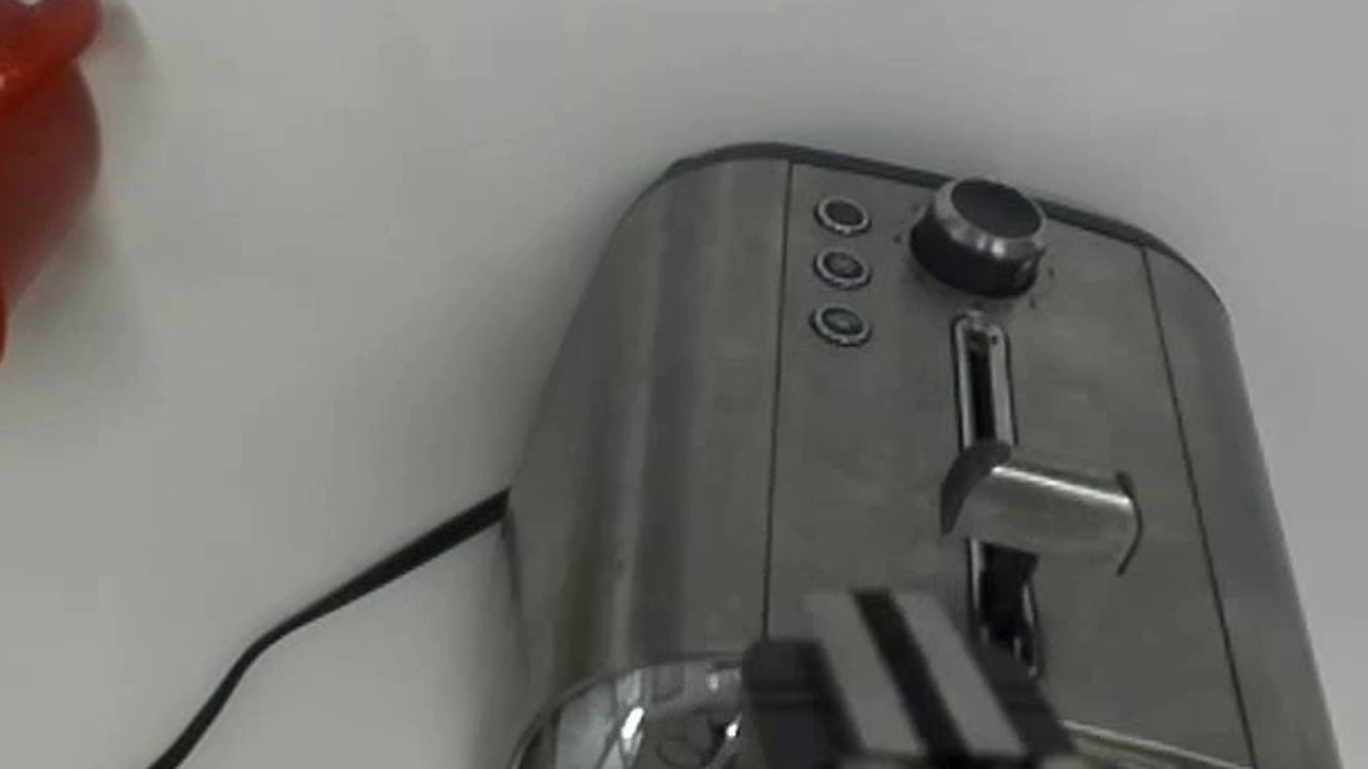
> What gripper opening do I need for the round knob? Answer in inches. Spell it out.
One inch
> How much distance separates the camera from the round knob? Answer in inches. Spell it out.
Thirteen inches
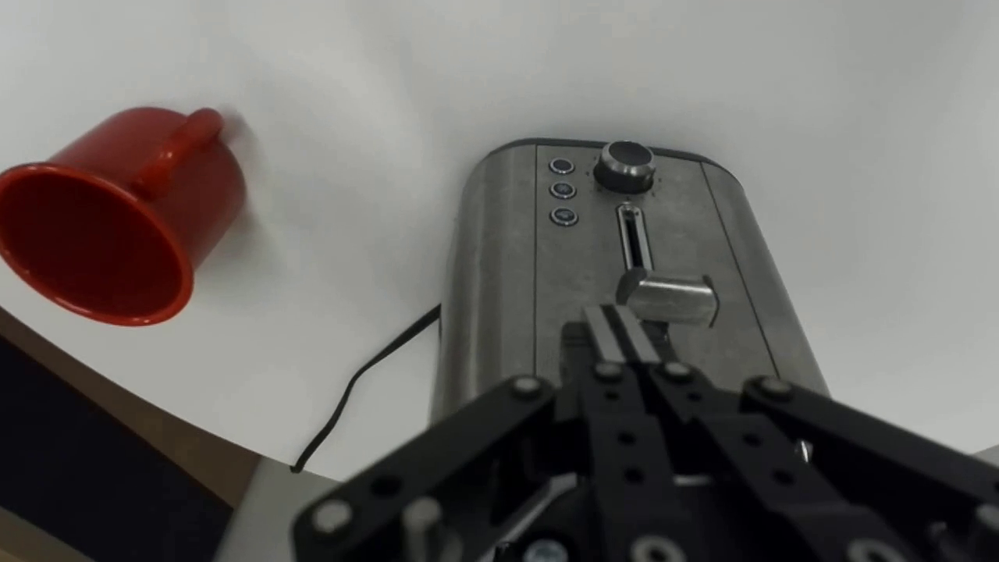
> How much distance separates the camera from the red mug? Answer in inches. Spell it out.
Twelve inches
